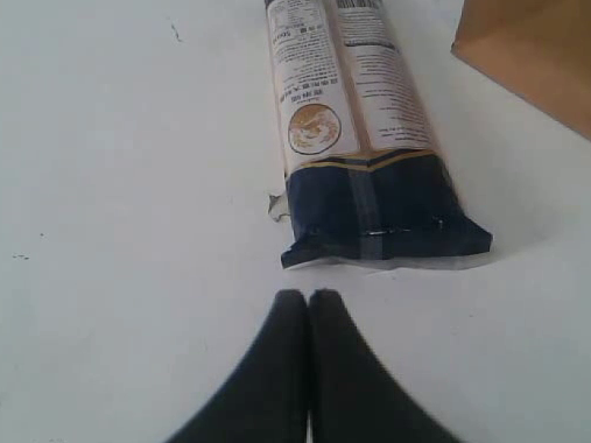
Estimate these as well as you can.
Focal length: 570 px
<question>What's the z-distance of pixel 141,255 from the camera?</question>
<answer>Roughly 30.4 cm.</answer>
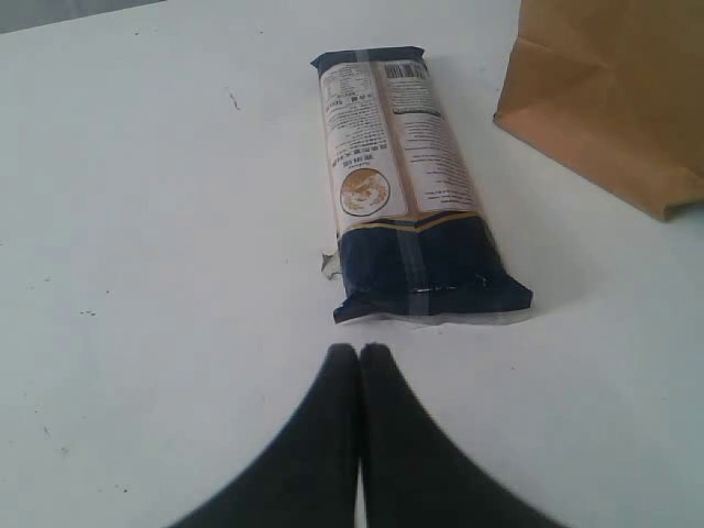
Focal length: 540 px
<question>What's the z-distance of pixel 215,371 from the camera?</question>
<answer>Roughly 26.6 cm.</answer>
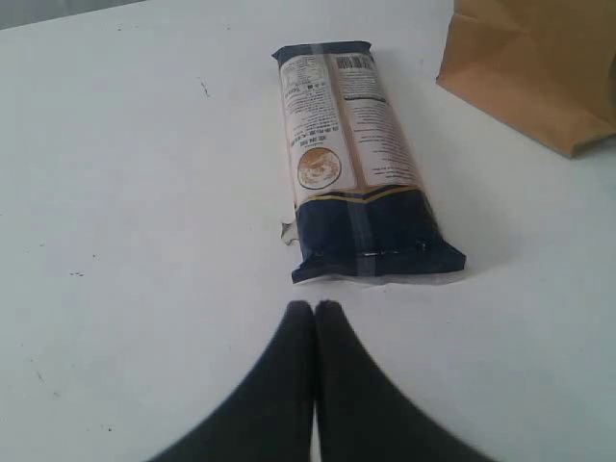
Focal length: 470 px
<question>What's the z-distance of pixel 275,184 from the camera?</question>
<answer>Roughly 35.5 cm.</answer>
